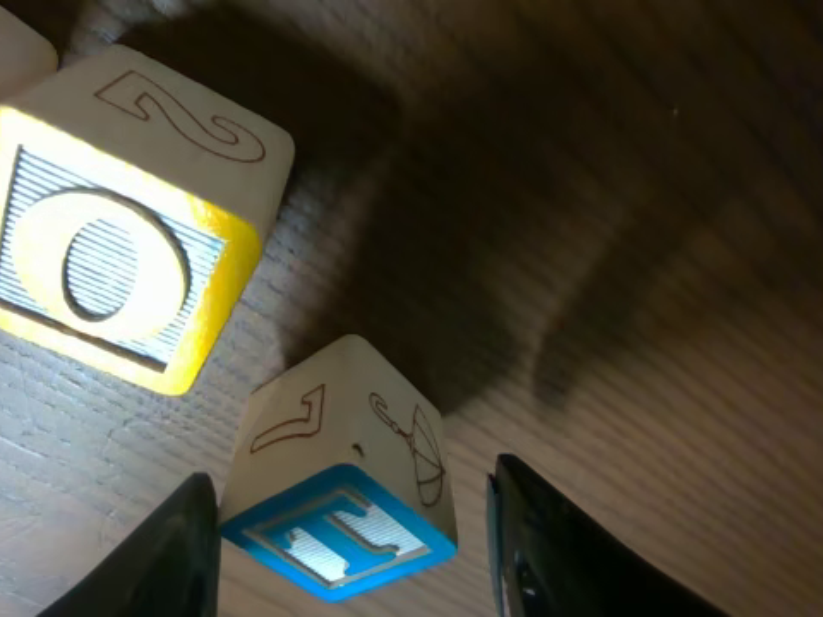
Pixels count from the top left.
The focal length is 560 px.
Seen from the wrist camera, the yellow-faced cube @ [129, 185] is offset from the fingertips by twenty-two millimetres left.
